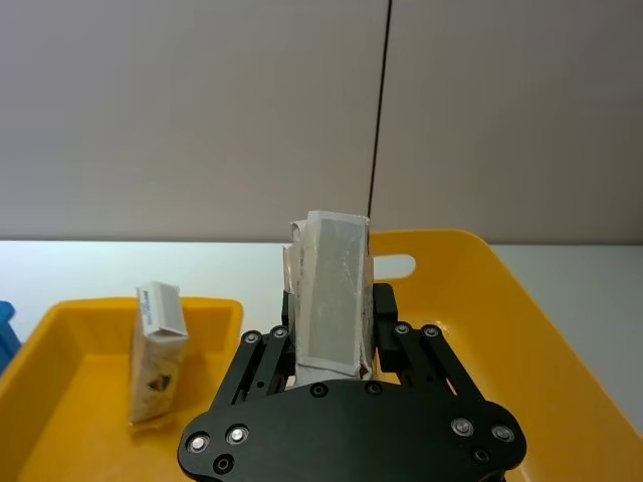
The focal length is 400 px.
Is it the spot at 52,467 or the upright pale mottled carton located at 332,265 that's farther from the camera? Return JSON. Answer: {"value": "spot at 52,467"}
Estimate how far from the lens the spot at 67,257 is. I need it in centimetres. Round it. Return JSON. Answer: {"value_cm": 53}
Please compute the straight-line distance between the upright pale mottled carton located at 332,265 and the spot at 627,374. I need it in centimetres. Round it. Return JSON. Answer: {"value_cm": 45}
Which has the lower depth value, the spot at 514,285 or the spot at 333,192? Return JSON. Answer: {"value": "spot at 514,285"}
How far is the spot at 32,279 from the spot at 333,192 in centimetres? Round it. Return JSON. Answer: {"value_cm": 40}
